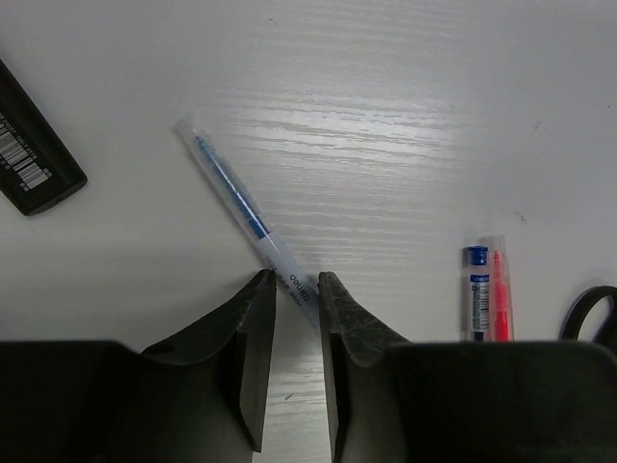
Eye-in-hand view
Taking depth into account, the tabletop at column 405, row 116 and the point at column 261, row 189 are 68 mm apart.
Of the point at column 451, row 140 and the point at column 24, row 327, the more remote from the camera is the point at column 451, row 140.
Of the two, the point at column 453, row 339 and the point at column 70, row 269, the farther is the point at column 453, row 339.
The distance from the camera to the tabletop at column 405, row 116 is 158 mm.
